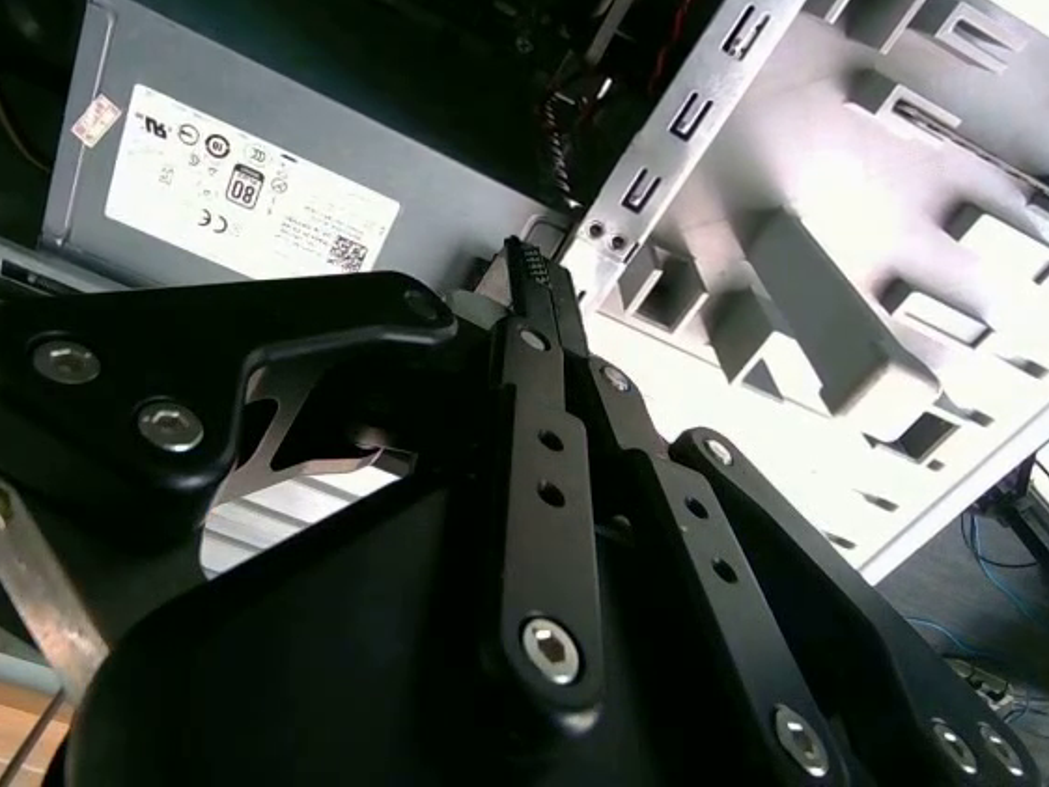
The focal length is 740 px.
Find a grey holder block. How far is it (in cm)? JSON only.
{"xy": [878, 386], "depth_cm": 25.0}
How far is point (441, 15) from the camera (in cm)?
31.5
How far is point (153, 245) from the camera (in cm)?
22.0
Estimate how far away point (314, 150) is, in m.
0.202
